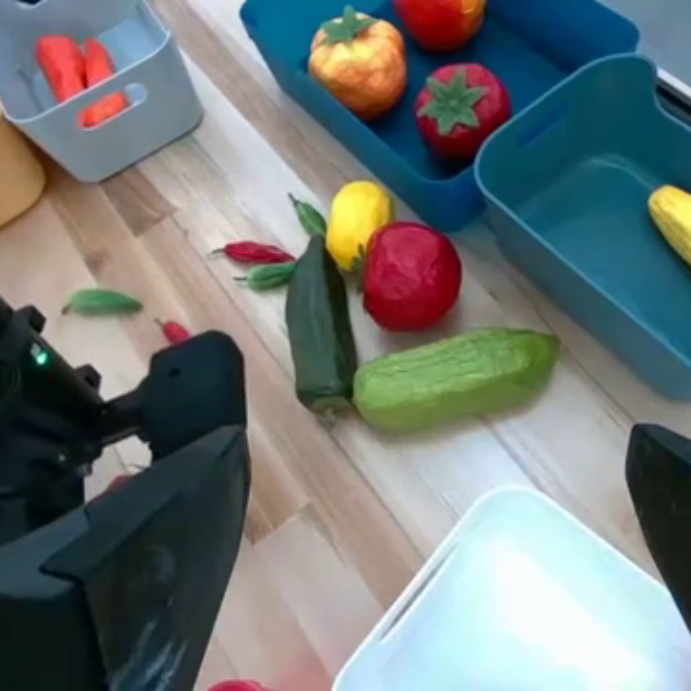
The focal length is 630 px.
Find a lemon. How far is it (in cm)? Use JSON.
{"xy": [359, 217], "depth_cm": 41.4}
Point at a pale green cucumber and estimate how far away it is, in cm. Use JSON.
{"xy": [455, 375], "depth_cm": 36.0}
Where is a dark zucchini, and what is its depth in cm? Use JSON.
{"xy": [319, 331], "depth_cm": 40.0}
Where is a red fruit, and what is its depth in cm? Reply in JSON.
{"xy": [413, 275], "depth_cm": 37.4}
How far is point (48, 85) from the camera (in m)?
0.569
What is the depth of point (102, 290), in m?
0.467
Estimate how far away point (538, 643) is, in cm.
32.9
